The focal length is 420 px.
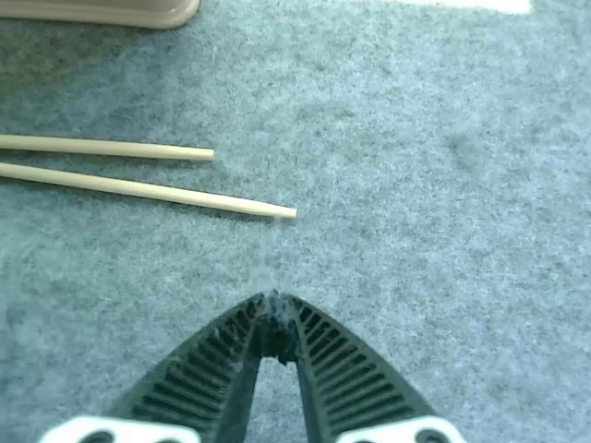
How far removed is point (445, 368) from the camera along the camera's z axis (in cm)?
15.7

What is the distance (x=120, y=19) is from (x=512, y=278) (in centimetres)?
21.2

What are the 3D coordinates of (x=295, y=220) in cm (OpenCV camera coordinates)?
(-0.5, -0.1, 17.3)

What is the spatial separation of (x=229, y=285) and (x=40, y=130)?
0.347ft

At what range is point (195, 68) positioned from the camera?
196mm

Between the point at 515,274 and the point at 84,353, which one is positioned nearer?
the point at 84,353

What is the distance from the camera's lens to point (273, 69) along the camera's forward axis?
200 mm

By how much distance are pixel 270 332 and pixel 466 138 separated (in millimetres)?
136

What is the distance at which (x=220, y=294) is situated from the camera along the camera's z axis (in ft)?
0.522

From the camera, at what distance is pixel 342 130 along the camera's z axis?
19.1 cm

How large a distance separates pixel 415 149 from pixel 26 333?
171 mm

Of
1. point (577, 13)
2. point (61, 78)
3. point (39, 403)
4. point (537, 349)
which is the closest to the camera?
point (39, 403)

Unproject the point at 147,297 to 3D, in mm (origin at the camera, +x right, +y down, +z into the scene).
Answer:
(-60, 28, 156)

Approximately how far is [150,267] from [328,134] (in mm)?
95

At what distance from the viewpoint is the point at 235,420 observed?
0.291 feet

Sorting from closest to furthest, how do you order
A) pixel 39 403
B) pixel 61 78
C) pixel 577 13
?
pixel 39 403
pixel 61 78
pixel 577 13

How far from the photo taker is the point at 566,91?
0.695ft

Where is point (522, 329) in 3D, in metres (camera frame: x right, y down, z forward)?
(0.085, 0.043, 0.165)

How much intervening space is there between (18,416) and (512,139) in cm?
22.8

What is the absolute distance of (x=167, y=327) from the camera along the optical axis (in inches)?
6.03

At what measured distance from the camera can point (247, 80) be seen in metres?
0.196

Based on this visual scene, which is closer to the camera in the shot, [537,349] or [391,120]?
[537,349]
